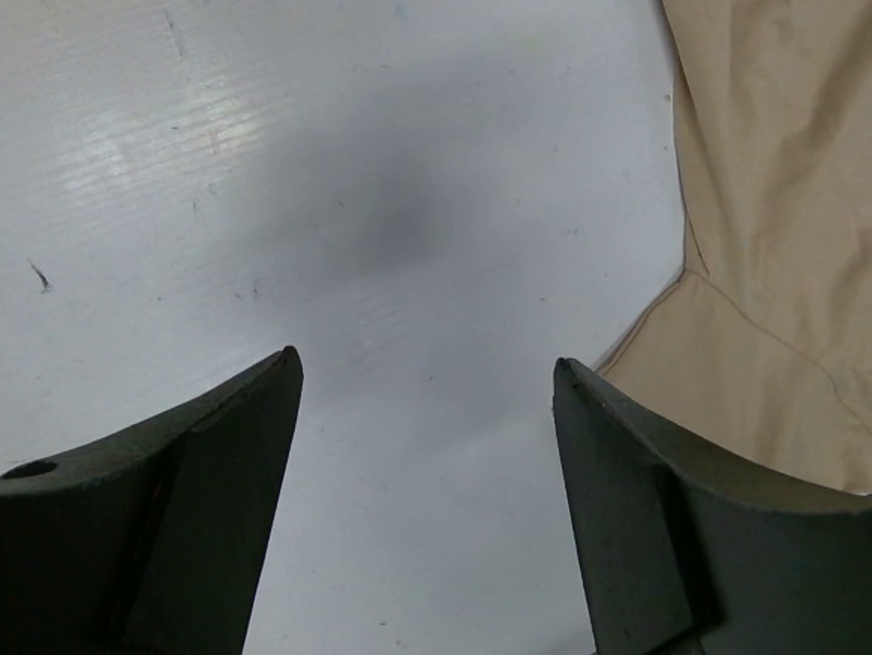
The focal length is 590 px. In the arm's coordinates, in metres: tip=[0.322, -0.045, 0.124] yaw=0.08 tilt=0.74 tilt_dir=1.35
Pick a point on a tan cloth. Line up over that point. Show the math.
Tan cloth: at (785, 348)
Going straight down, the gripper lands at: (371, 293)
Offset right in the picture: about 0.230 m
Offset up in the picture: about -0.042 m
Picture right, in the arm's axes = (cos(yaw), sin(yaw)) = (cos(0.08), sin(0.08)) = (0.997, 0.080)
Picture up, in the arm's axes = (-sin(yaw), cos(yaw)) = (-0.080, 0.997)
Move = offset right * picture right + offset up * picture up = 0.230 * (0.997, 0.080) + (-0.042) * (-0.080, 0.997) = (0.233, -0.023) m
New position = tip + move = (0.322, -0.045) + (0.233, -0.023) = (0.555, -0.068) m
Distance to move = sqrt(0.233^2 + (-0.023)^2) = 0.234 m
Lined up already (within 0.02 m)? 0.234 >= 0.02, so no
